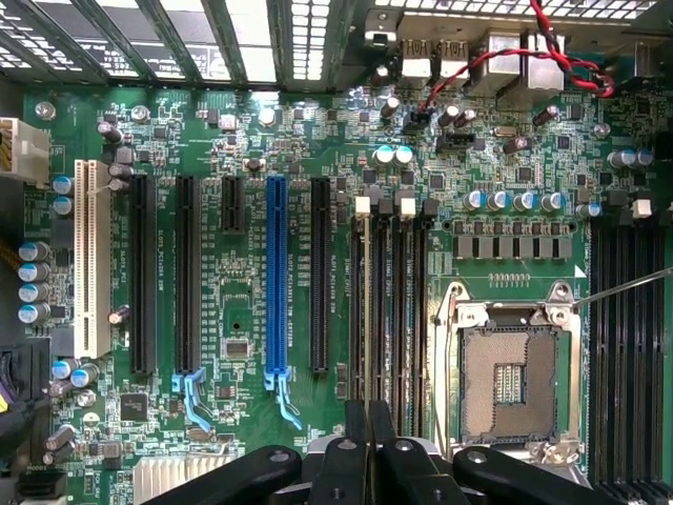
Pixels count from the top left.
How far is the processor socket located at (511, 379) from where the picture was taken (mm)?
around 209 mm
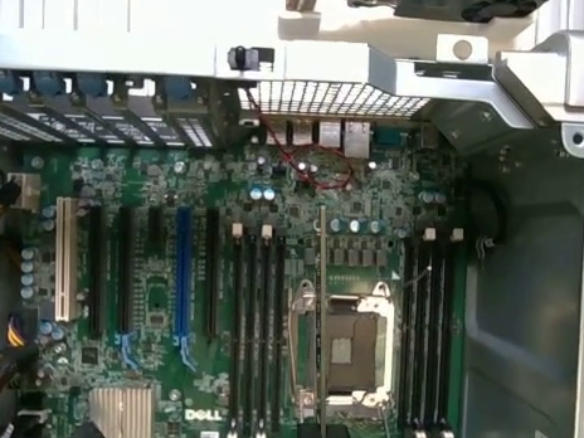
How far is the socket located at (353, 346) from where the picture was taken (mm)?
around 363 mm
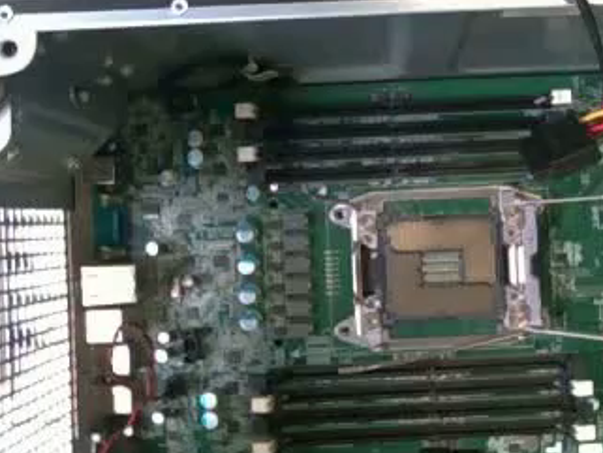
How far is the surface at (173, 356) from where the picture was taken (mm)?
around 370 mm
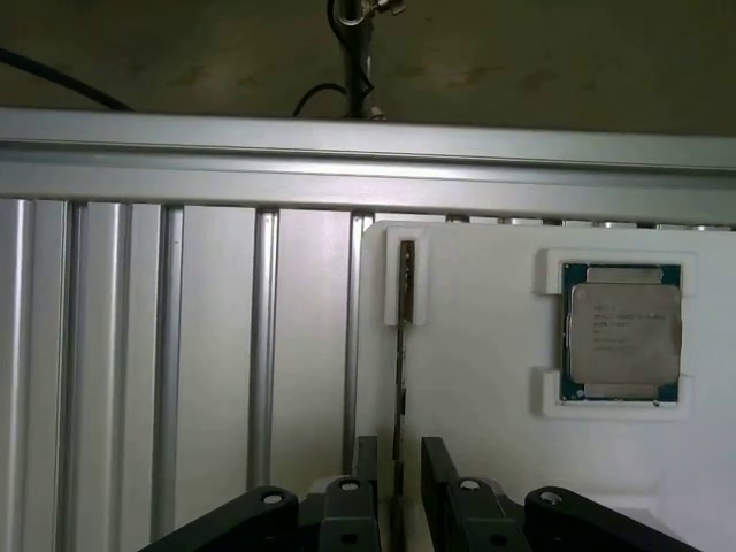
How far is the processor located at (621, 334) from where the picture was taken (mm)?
around 167 mm
